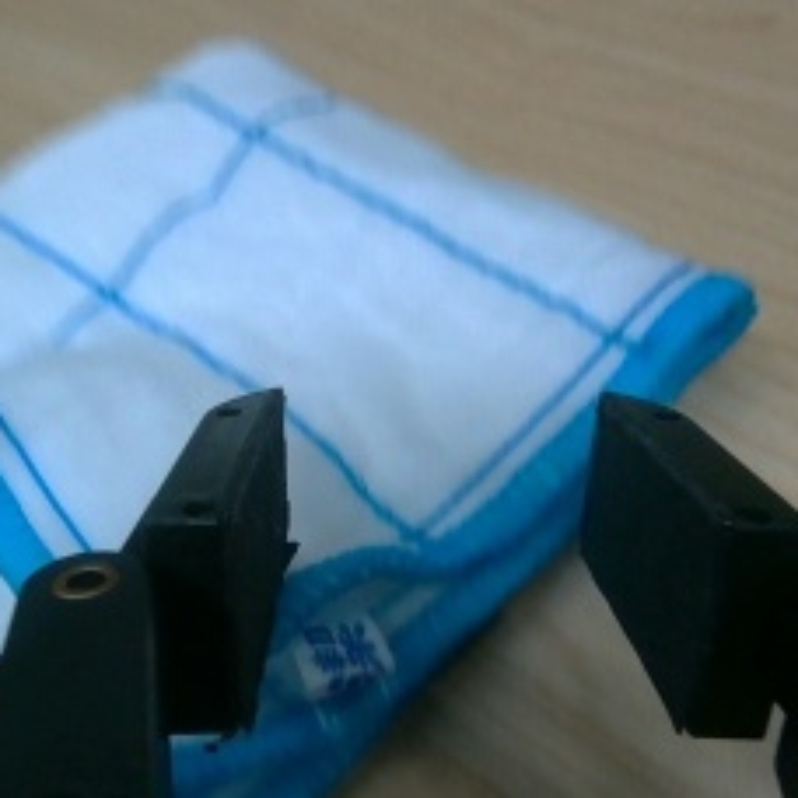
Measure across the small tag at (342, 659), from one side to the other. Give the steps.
Real span ~ 1.1 cm
Opposite edges: (329, 620), (353, 690)
Apparent span = sqrt((353 - 329)**2 + (690 - 620)**2) = 74 px
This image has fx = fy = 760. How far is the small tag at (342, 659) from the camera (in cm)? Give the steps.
Depth = focal length * real span / apparent span = 760 * 1.1 / 74 = 11.3 cm
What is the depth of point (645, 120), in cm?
19.2
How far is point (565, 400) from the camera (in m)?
0.125
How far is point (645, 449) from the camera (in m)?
0.082
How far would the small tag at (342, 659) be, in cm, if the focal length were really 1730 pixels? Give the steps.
Depth = focal length * real span / apparent span = 1730 * 1.1 / 74 = 25.7 cm
